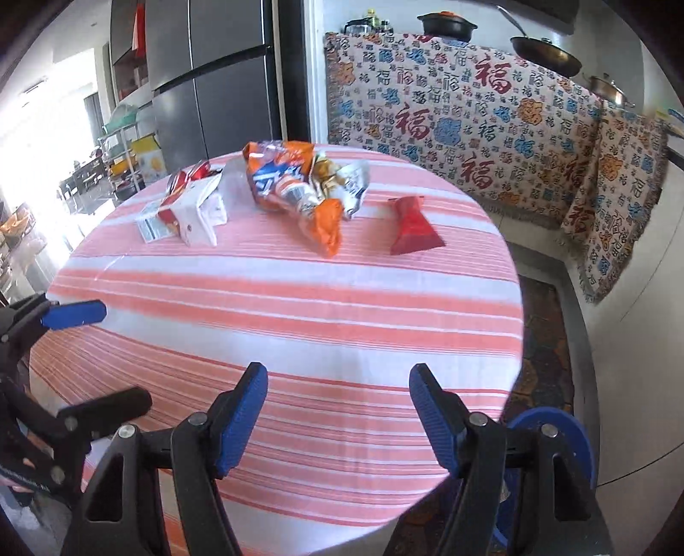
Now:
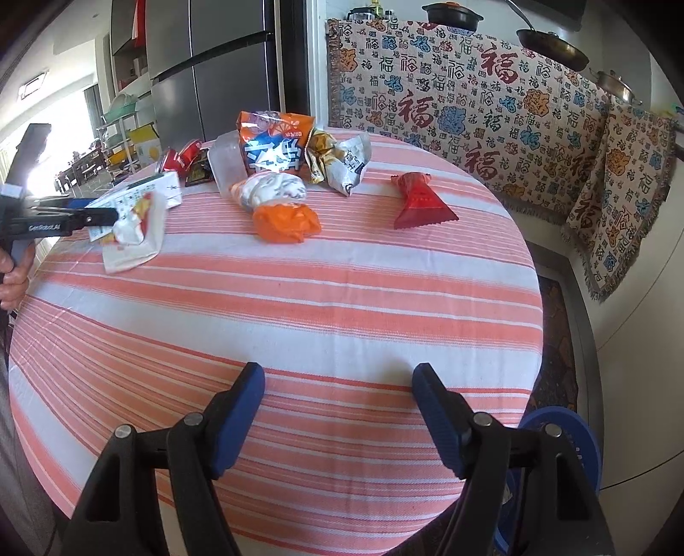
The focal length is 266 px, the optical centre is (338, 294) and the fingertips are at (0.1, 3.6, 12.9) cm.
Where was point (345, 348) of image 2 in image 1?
[345, 356]
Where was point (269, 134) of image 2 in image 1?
[275, 164]
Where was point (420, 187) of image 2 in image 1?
[413, 215]
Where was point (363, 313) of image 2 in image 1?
[362, 327]
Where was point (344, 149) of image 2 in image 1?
[345, 176]
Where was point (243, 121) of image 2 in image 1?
[251, 151]
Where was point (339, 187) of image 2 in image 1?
[341, 212]
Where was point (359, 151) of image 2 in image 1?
[358, 176]
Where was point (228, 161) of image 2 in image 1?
[237, 189]
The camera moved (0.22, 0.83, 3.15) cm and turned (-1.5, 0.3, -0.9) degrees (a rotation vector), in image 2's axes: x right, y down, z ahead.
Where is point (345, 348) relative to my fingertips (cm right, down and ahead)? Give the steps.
Match in image 1: (345, 356)
Lens distortion: small
With the camera's turn undone = (345, 356) rotated by (1.5, -0.3, 0.9) degrees = (343, 349)
Shift in x = 343 - 345 = -2 px, too small to triangulate
Depth by eye ≈ 14.0 cm
Right of the camera = (x - centre x) × depth / focal length = (345 - 338) × 14.0 / 266 = 0.4 cm
Down from the camera = (y - centre y) × depth / focal length = (348 - 294) × 14.0 / 266 = 2.8 cm
From the fingertips = (right, down, depth) - fingertips = (0.4, 2.8, 14.0) - (0.1, 3.6, 12.9) = (0.3, -0.8, 1.1) cm
Between the fingers? maybe
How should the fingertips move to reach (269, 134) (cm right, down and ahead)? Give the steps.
Match in image 1: (275, 164)
Lens distortion: too large to triangulate
Depth by eye ≈ 23.0 cm
Right of the camera ≈ -7.1 cm
Down from the camera ≈ -16.4 cm
From the fingertips = (right, down, depth) - fingertips = (-7.1, -16.4, 23.0) - (0.1, 3.6, 12.9) = (-7.2, -20.0, 10.1) cm
Between the fingers? no
